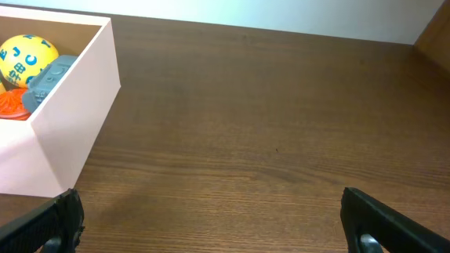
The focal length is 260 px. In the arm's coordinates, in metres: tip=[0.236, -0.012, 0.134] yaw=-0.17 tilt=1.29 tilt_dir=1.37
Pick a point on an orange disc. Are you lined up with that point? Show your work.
Orange disc: at (7, 108)
Going straight down, the gripper lands: below the picture
Gap right in the picture ≈ -0.213 m
Gap up in the picture ≈ 0.166 m
Picture right, in the arm's axes = (cos(yaw), sin(yaw)) = (cos(-0.17), sin(-0.17)) = (0.986, -0.169)
Picture up, in the arm's axes = (-sin(yaw), cos(yaw)) = (0.169, 0.986)
Move = gap right · picture right + gap up · picture up = -0.213 · (0.986, -0.169) + 0.166 · (0.169, 0.986) = (-0.182, 0.200) m
New position = tip + move = (0.236, -0.012) + (-0.182, 0.200) = (0.054, 0.188) m
Distance to move = √((-0.182)² + 0.200²) = 0.270 m
Lined up (within 0.02 m)? 0.270 ≥ 0.02, so no
